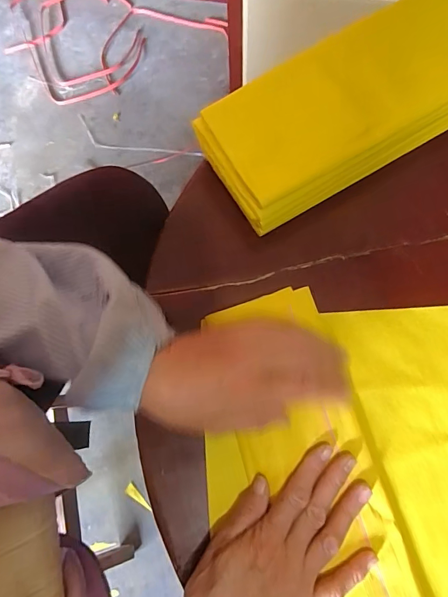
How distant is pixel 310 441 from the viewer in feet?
1.150

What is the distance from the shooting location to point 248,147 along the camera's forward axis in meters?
0.349

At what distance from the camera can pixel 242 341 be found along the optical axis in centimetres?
30.4

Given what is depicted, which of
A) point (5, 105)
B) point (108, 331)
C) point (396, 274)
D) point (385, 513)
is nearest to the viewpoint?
point (108, 331)

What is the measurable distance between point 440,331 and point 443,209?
128mm

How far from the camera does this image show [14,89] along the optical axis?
1.046m

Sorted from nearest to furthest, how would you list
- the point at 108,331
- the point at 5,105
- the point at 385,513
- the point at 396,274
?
the point at 108,331
the point at 385,513
the point at 396,274
the point at 5,105

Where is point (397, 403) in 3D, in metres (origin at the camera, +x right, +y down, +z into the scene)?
(0.159, 0.095, 0.362)

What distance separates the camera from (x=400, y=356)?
0.371 m

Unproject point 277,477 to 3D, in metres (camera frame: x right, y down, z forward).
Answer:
(0.048, 0.156, 0.349)

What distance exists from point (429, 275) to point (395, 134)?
0.140 metres

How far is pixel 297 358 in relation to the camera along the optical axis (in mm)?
292

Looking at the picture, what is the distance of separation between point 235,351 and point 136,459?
2.126 feet

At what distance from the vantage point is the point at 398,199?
0.405 meters

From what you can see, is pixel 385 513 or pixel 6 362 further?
pixel 385 513

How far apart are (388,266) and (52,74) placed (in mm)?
1101

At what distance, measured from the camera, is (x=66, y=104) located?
1037 millimetres

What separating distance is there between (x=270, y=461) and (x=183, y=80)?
1016 millimetres

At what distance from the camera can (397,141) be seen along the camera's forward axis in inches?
14.74

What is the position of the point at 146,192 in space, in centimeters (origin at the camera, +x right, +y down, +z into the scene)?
(-8.5, -11.8, 42.7)

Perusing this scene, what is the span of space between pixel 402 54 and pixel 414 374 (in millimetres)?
291

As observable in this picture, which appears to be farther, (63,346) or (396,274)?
(396,274)

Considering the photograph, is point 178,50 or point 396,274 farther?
point 178,50
